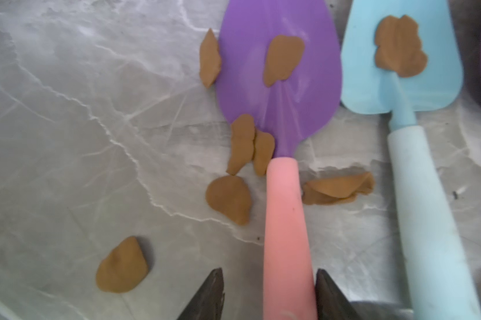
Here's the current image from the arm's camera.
Query: If a loop walks image rows from top to bottom, which of the brown soil blob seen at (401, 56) or the purple hand trowel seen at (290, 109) does it hit first?
Result: the brown soil blob
Query: Which way does the brown soil blob slide in the picture if it's pulled toward the purple hand trowel, right or left?
Result: left
Query: If things can only be pushed rightward in the camera's view, which of the purple hand trowel or the brown soil blob should be pushed to widen the gap between them?
Result: the brown soil blob
Query: With a gradient filter shading the upper part of the frame, which of the brown soil blob or the purple hand trowel receives heavier shading?
Result: the brown soil blob
